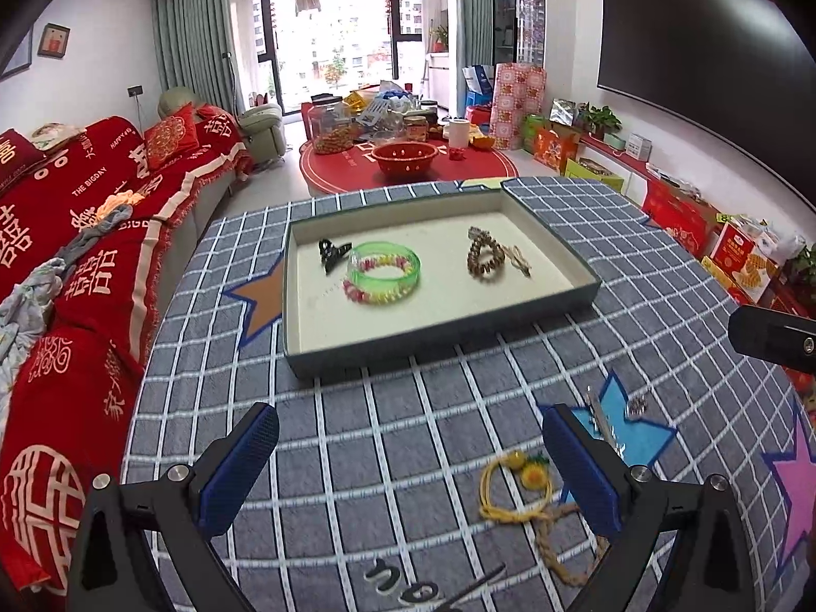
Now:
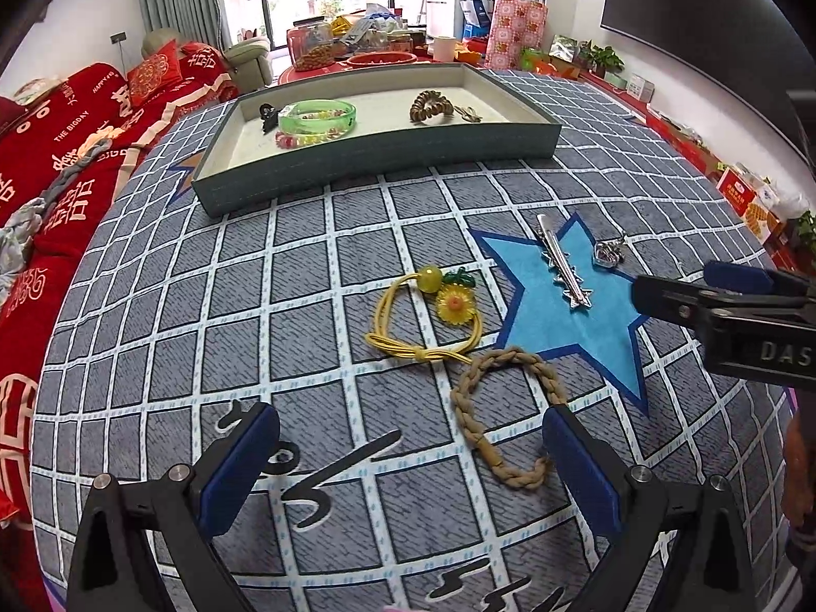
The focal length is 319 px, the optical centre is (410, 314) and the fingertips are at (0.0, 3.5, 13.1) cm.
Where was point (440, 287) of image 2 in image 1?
[524, 465]
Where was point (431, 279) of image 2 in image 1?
[517, 460]
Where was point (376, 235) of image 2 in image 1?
[467, 417]
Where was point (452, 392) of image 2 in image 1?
[536, 537]
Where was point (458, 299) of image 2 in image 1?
[536, 472]
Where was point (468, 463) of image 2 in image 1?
[546, 576]
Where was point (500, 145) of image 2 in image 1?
[553, 308]
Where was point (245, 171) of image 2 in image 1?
[341, 352]
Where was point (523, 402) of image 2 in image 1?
[578, 534]
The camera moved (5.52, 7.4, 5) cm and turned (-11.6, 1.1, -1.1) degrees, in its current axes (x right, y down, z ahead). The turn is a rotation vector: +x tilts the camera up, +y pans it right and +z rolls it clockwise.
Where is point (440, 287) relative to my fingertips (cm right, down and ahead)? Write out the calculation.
Same point in image 1: (524, 465)
Lens distortion: too large to triangulate
Depth by eye ≈ 15.0 cm
Right of the camera = (x - centre x) * depth / focal length = (440 - 410) * 15.0 / 319 = 1.4 cm
Down from the camera = (y - centre y) * depth / focal length = (287 - 314) * 15.0 / 319 = -1.3 cm
From the fingertips = (right, down, depth) - fingertips = (1.4, -1.3, 15.0) - (0.0, 3.5, 13.1) = (1.4, -4.8, 1.9) cm
Between the fingers? no
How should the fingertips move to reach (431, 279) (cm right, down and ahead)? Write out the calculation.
Same point in image 1: (517, 460)
Lens distortion: too large to triangulate
Depth by eye ≈ 15.0 cm
Right of the camera = (x - centre x) * depth / focal length = (431 - 410) * 15.0 / 319 = 1.0 cm
Down from the camera = (y - centre y) * depth / focal length = (279 - 314) * 15.0 / 319 = -1.6 cm
From the fingertips = (right, down, depth) - fingertips = (1.0, -1.6, 15.0) - (0.0, 3.5, 13.1) = (1.0, -5.1, 1.9) cm
Between the fingers? no
